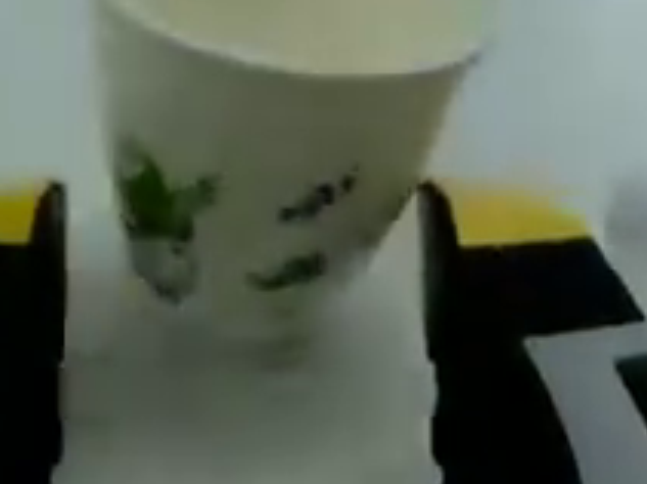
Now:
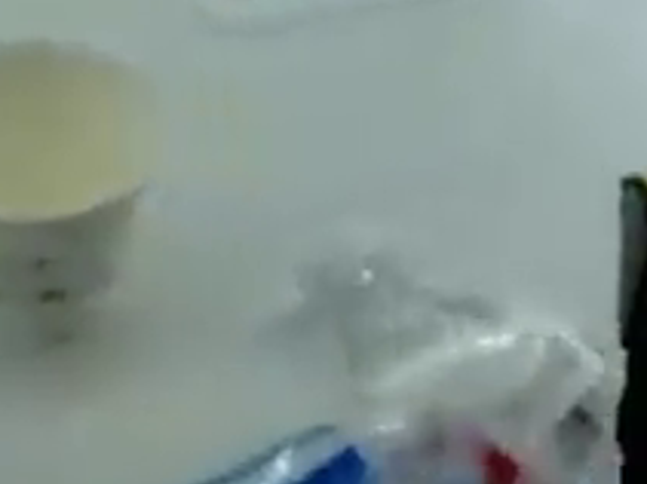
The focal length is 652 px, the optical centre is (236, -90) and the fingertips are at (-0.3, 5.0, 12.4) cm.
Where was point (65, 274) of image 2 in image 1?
[340, 220]
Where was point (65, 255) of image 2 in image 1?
[379, 168]
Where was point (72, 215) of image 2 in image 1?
[401, 76]
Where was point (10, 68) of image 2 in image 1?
out of view
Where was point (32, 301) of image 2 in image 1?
[246, 289]
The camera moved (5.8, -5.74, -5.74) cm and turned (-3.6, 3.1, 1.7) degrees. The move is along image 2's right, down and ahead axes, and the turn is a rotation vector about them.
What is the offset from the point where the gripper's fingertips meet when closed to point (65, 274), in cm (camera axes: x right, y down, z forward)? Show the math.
In image 1: (340, 220)
Lens distortion: too large to triangulate
Estimated depth ~ 15.2 cm
Right of the camera ~ -4.6 cm
Down from the camera ~ 9.9 cm
From the fingertips = (right, down, depth) - fingertips = (-4.6, 9.9, 15.2) - (-0.3, 5.0, 12.4) = (-4.3, 4.9, 2.8) cm
Between the fingers? no
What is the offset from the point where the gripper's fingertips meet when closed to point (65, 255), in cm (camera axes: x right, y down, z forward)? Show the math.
In image 1: (379, 168)
Lens distortion: too large to triangulate
Estimated depth ~ 14.8 cm
Right of the camera ~ -4.4 cm
Down from the camera ~ 9.0 cm
From the fingertips = (right, down, depth) - fingertips = (-4.4, 9.0, 14.8) - (-0.3, 5.0, 12.4) = (-4.1, 4.0, 2.4) cm
Between the fingers? no
